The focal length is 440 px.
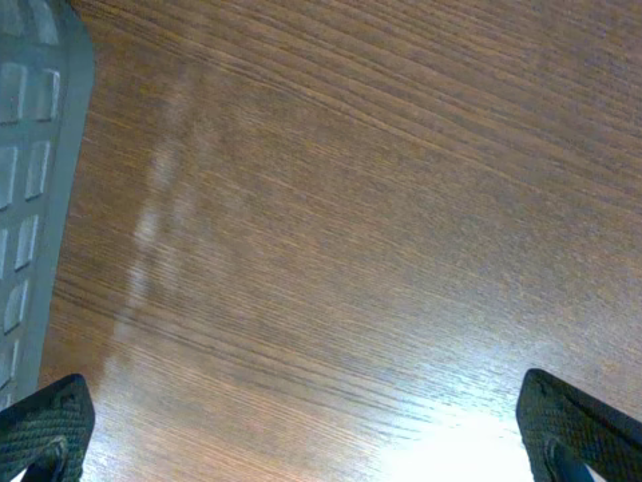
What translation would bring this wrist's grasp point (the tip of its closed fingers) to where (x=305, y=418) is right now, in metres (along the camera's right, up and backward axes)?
(-0.006, -0.078, -0.179)

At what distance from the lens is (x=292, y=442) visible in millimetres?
281

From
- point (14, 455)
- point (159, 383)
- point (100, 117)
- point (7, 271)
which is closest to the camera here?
point (14, 455)

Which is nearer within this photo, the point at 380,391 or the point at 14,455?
the point at 14,455

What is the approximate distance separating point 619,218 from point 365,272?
5.19 inches

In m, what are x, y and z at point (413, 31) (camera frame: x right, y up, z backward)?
(0.045, 0.101, -0.210)

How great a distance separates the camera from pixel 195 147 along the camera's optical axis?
235mm

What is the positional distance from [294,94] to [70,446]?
0.184 m

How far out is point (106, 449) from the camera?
0.981 feet

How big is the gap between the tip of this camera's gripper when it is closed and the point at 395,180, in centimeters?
15.5

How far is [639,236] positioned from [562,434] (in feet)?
0.625

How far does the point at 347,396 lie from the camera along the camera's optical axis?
26.8 cm

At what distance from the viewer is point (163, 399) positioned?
282mm

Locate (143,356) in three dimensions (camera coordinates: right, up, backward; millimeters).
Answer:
(-114, -74, -275)

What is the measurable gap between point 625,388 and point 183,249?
0.866 ft

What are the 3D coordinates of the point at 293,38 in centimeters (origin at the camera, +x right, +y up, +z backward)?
(-1.4, 10.1, -21.5)

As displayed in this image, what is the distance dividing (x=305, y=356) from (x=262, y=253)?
0.069 meters

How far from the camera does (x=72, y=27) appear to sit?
20.7 centimetres

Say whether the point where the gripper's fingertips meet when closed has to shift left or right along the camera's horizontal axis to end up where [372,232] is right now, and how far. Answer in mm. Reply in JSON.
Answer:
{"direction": "right", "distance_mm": 32}

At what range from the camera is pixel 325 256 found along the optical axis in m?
0.244

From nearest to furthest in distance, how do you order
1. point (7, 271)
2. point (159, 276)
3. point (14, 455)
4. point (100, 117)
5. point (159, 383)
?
point (14, 455) → point (7, 271) → point (100, 117) → point (159, 276) → point (159, 383)

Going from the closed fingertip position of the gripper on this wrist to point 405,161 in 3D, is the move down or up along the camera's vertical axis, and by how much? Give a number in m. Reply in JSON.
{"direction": "up", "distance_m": 0.075}

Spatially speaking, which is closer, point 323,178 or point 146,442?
point 323,178

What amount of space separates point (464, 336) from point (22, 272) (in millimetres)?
235

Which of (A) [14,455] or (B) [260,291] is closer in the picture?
(A) [14,455]

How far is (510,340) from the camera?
247 millimetres

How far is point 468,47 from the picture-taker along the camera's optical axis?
209 millimetres
